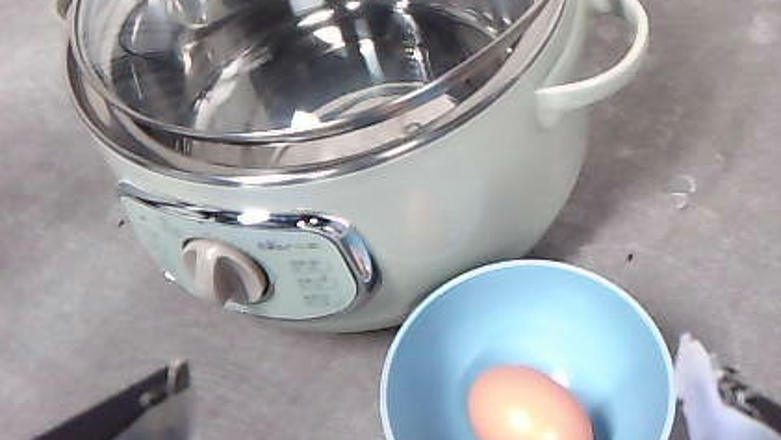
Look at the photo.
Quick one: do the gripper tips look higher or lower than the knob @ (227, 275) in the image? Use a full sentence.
In the image, the gripper tips appear lower than the knob @ (227, 275).
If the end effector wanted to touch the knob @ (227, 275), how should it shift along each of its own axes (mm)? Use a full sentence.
The fingertips will meet the knob @ (227, 275) after a gripper-frame move of 92 millimetres left, 77 millimetres down and 207 millimetres forward.
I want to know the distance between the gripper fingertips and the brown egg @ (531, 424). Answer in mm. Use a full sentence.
The brown egg @ (531, 424) is located 228 millimetres from the end effector's fingertips.
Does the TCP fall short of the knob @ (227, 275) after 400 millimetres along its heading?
No
